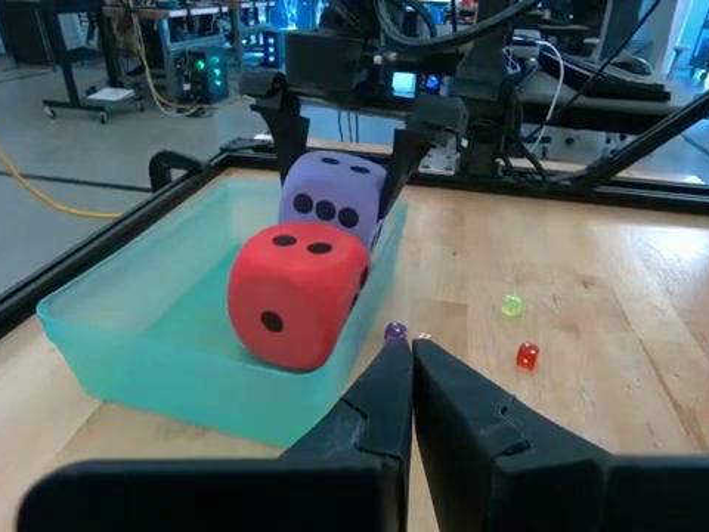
<question>Which of these is closer to the viewer: the teal tray or the red die at (303,260)? Answer in a sentence.</question>
<answer>Comparing the teal tray and the red die at (303,260), the smaller distance from the camera belongs to the red die.</answer>
<question>gripper aperture needed for the red die at (303,260) (centimetres)? A rough figure will do. Answer in a sentence.</question>
<answer>The real-world width of the red die at (303,260) is close to 8cm.</answer>
<question>what depth is the purple die at (333,185) at
Answer in centimetres. A rough figure will do. Answer in a sentence.</question>
<answer>From where the picture was taken, the purple die at (333,185) is about 36cm away.</answer>
<question>Kindly provide the distance between the teal tray at (135,319) and the red die at (303,260). Answer in centimetres. A rough figure will do. Answer in a sentence.</question>
<answer>A straight line from the teal tray at (135,319) to the red die at (303,260) would be 16cm long.</answer>
